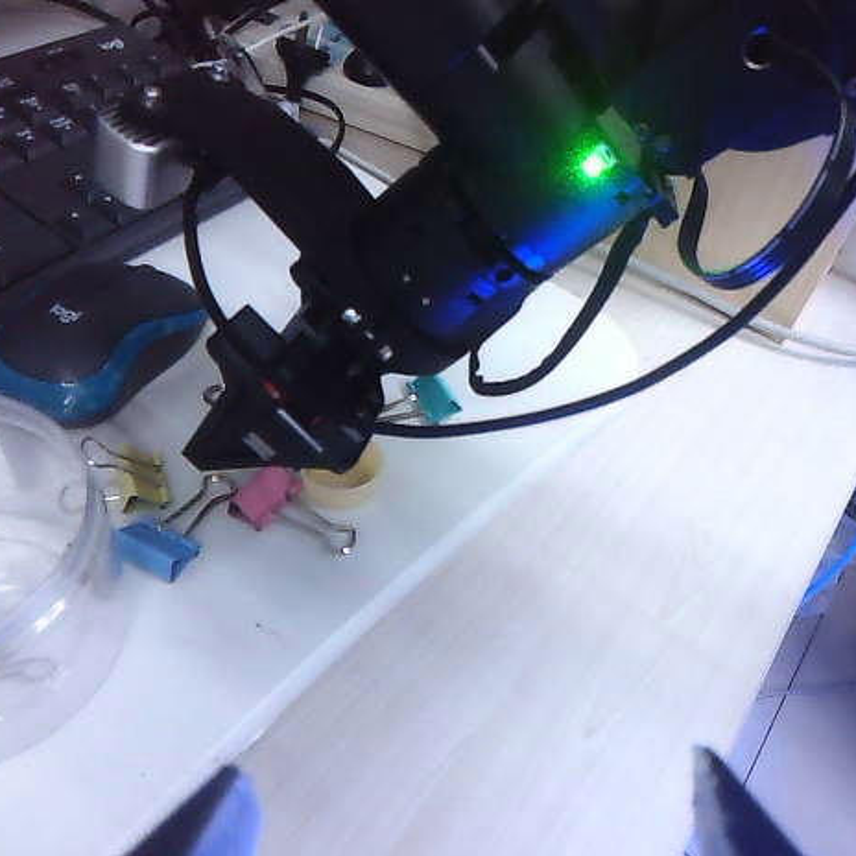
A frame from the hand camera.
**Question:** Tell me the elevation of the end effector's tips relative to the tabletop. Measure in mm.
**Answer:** The drop is 250 millimeters.

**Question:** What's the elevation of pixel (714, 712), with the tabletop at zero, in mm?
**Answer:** Its height is 0 millimeters.

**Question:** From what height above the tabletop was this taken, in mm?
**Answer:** The camera is at 345 millimeters.

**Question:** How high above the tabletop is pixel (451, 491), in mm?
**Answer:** Its height is 59 millimeters.

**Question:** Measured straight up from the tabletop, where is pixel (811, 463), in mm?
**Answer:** Its height is 0 millimeters.

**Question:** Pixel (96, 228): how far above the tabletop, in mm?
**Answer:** Its height is 84 millimeters.

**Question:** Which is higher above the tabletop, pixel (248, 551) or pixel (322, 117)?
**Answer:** Pixel (248, 551) is higher.

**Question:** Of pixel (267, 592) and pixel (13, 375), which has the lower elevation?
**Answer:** It's pixel (267, 592).

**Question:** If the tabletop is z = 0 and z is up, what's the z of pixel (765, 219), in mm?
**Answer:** It's 77 millimeters up.

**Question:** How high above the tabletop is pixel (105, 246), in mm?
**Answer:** It's 81 millimeters up.

